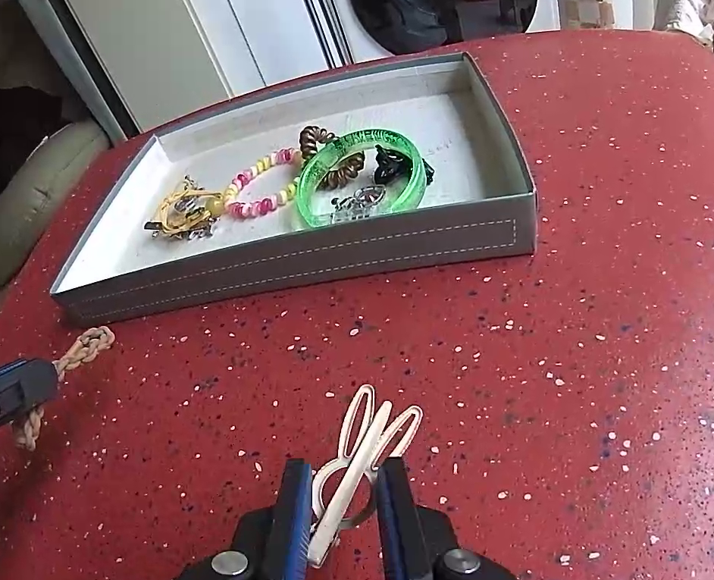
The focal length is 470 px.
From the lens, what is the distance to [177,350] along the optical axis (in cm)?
23.9

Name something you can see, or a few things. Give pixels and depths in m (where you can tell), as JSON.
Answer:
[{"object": "tray", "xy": [299, 267], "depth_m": 0.234}, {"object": "round red speckled table", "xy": [693, 293], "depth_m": 0.179}, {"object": "ring", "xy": [365, 454]}]

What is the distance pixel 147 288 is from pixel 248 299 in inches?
2.36

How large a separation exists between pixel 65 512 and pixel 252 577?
189 mm

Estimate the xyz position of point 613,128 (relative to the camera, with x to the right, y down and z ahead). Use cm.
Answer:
(18.1, -12.1, 28.3)

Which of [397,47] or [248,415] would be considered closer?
[248,415]

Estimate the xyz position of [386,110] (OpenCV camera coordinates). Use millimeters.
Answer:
(25, -148, 362)

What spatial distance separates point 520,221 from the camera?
204 millimetres

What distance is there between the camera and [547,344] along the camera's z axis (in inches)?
7.23

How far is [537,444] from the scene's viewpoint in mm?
156

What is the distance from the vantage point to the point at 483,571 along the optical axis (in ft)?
0.21

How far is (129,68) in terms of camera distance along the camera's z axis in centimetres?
91.4

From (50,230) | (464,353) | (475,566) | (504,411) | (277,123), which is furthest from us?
(50,230)

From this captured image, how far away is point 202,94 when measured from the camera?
98.6 centimetres

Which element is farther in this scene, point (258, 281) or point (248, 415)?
point (258, 281)

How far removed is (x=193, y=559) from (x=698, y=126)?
0.42 metres

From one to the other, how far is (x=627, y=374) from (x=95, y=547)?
0.25 meters

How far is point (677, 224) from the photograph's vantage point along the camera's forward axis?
0.687ft
